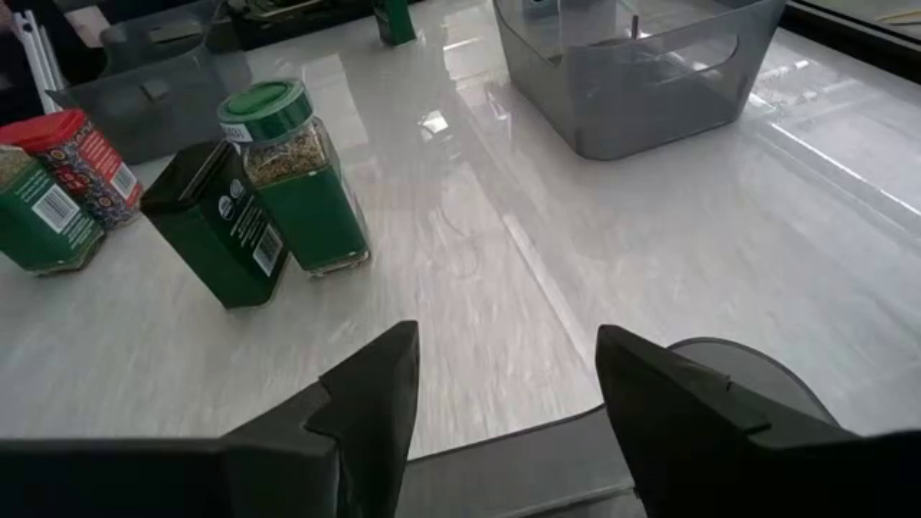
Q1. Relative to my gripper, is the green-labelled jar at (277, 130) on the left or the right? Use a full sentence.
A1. Relative to the gripper, the green-labelled jar at (277, 130) is on the left.

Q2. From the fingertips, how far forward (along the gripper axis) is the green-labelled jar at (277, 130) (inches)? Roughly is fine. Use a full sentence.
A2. The approach depth from the fingertips to the green-labelled jar at (277, 130) is about 5 inches.

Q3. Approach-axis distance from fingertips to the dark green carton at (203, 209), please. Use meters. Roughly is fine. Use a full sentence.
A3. Along the gripper's pointing direction, the dark green carton at (203, 209) lies ahead of the fingertips by 0.13 meters.

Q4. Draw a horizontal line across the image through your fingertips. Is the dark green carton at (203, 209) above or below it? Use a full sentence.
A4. The dark green carton at (203, 209) appears above the fingertips in the image.

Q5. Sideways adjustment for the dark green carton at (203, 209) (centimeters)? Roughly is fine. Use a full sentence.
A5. Seen from the wrist camera, the dark green carton at (203, 209) is offset from the fingertips by 14 centimeters left.

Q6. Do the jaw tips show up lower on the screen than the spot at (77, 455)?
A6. No.

